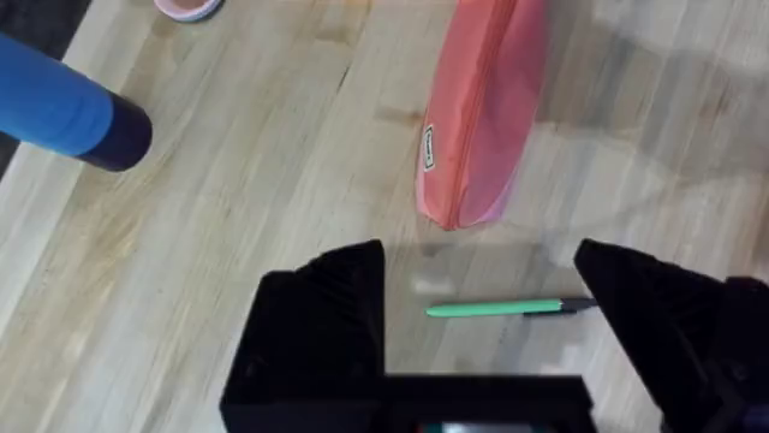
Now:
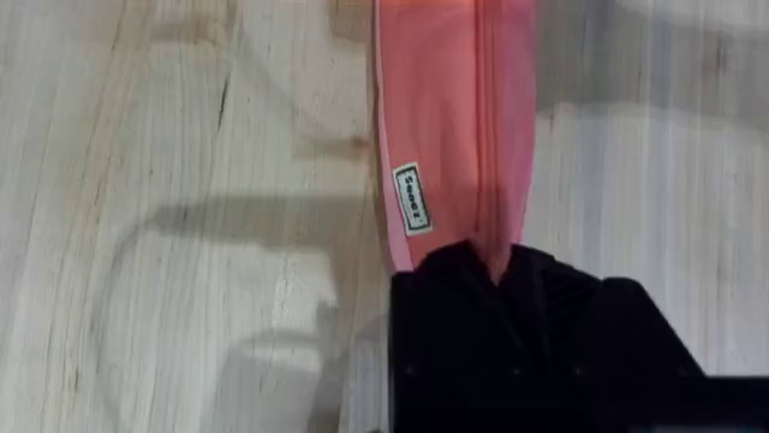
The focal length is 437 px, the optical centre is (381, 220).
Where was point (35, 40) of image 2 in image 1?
[258, 30]
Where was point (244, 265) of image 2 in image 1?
[329, 173]
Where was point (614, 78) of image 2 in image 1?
[618, 105]
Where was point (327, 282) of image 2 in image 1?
[373, 195]
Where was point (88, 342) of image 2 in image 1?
[239, 194]
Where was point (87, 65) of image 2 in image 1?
[279, 47]
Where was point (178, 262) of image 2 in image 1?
[294, 163]
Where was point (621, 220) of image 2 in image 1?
[594, 207]
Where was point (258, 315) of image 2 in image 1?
[329, 204]
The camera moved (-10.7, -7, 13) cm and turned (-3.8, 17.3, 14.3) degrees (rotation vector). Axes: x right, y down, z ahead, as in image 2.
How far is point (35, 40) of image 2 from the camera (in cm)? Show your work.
Same point in image 1: (258, 30)
Lens distortion: small
With the camera's turn undone = (258, 30) rotated by (3.8, -17.3, -14.3) degrees = (31, 21)
Shift in y = 21 - 40 = -19 px
Pixels from centre = 21 - 220 = -199 px
Depth = (focal length * move down - pixels from centre * move ahead) / shift = (437 * (-7) - (-199) * 13) / (-19) = (-3059 - (-2587)) / (-19) = -472 / (-19) = 24.8 cm
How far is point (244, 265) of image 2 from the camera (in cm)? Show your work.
Same point in image 1: (329, 173)
Lens distortion: small
With the camera's turn undone = (329, 173) rotated by (3.8, -17.3, -14.3) degrees = (171, 171)
Shift in y = 171 - 265 = -94 px
Pixels from centre = 171 - 220 = -49 px
Depth = (focal length * move down - pixels from centre * move ahead) / shift = (437 * (-7) - (-49) * 13) / (-94) = (-3059 - (-637)) / (-94) = -2422 / (-94) = 25.8 cm
